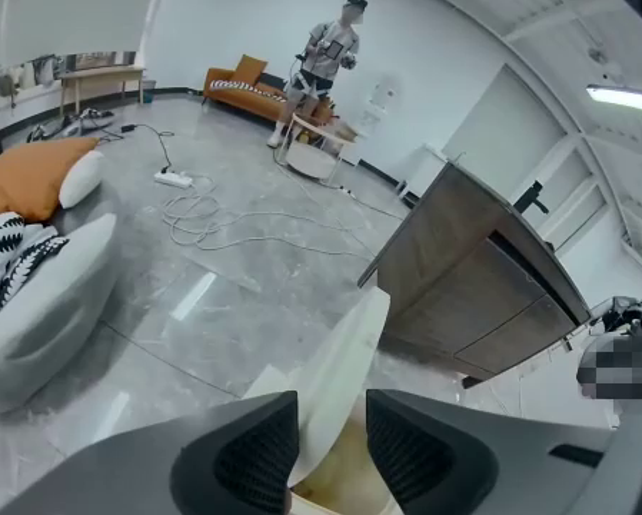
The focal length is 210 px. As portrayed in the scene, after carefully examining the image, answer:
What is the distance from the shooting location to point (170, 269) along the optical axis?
2.540 feet

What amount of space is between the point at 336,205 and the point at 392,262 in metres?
1.036

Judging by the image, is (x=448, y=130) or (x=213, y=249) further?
(x=448, y=130)

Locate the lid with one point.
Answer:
(351, 342)

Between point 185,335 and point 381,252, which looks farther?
point 381,252

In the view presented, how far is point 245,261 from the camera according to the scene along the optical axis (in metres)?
0.968

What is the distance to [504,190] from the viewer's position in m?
2.982

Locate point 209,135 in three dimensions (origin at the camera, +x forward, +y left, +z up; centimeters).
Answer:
(185.9, 106.3, 119.1)

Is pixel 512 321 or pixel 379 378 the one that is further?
pixel 379 378

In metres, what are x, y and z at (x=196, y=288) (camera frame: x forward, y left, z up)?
(0.768, 0.480, -0.108)

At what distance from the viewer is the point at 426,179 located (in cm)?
273.9

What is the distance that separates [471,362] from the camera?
0.767 metres

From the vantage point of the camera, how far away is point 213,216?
3.573 feet

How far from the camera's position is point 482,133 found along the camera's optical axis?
259.3cm

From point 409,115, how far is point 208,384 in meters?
3.604

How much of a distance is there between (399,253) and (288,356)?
59.4 cm

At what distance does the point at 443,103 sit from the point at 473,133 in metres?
0.650

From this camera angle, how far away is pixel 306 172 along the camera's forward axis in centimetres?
190.1
